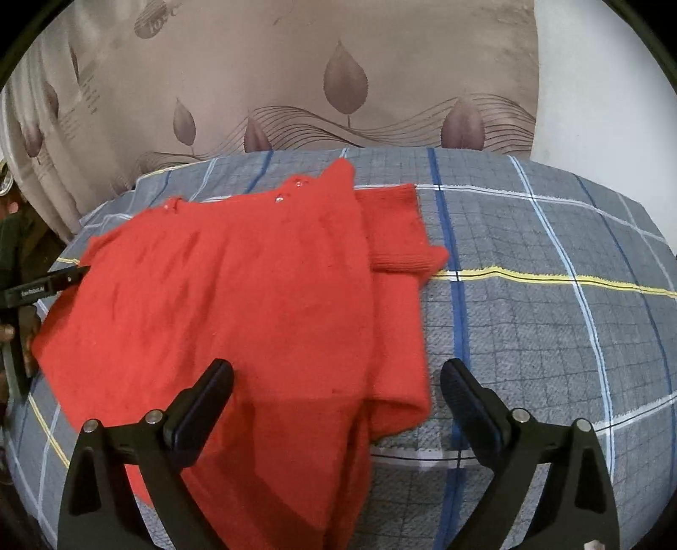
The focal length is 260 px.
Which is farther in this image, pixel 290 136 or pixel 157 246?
pixel 290 136

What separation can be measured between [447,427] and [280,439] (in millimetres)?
74

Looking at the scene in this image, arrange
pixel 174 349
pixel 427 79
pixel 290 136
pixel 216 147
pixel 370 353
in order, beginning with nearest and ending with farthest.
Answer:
pixel 370 353 < pixel 174 349 < pixel 427 79 < pixel 290 136 < pixel 216 147

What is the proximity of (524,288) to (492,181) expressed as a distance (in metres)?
0.138

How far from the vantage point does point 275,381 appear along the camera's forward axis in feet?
0.338

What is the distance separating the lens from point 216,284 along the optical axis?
0.479ft

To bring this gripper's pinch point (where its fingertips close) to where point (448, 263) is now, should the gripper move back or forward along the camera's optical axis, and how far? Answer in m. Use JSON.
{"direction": "forward", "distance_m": 0.036}

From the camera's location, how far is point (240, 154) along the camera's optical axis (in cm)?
33.5

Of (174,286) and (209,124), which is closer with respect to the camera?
(174,286)

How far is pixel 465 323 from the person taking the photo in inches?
5.26

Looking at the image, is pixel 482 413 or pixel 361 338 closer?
pixel 482 413

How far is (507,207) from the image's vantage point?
0.194 m

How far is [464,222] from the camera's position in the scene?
189 millimetres

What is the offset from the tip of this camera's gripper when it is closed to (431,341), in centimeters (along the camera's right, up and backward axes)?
(4.9, 0.8, -0.1)

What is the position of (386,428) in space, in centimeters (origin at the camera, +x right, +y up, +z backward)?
(2.1, -6.0, -9.8)

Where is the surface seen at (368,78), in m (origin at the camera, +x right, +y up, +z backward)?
(0.035, 0.232, -0.219)

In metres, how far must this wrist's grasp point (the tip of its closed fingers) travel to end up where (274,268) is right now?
0.059

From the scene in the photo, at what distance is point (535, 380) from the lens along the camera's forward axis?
0.102m

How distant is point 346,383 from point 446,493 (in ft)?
0.230

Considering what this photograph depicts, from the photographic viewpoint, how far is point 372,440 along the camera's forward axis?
0.101m

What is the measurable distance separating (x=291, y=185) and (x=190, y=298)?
149 millimetres

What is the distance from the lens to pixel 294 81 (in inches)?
9.36

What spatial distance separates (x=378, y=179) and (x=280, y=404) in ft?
0.735

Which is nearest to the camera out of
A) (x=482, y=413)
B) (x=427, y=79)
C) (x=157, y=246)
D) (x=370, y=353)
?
(x=482, y=413)

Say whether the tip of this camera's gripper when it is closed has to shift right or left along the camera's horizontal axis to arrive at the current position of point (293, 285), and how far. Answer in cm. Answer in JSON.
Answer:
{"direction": "left", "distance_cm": 2.3}

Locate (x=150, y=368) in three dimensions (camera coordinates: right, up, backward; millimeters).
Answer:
(-119, -52, -129)

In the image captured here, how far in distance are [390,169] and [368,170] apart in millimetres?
24
